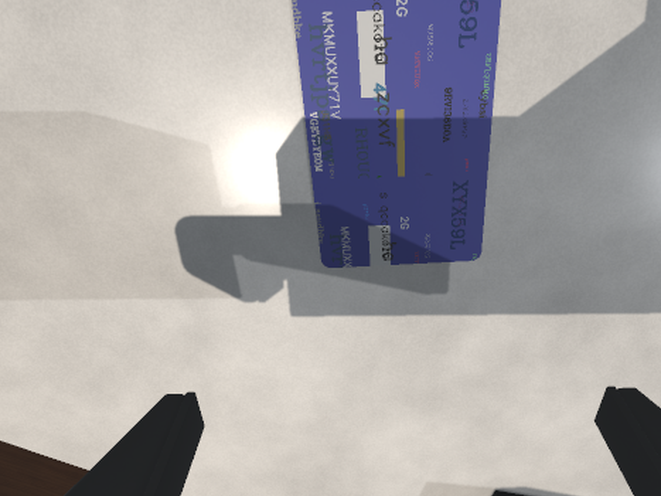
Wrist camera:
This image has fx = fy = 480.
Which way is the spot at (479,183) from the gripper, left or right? right
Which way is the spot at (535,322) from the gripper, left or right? right
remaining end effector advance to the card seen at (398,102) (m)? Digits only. 0.05
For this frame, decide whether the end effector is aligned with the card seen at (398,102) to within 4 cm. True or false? false
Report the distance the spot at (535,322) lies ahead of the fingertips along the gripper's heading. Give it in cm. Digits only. 5
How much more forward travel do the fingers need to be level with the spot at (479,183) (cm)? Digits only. 5
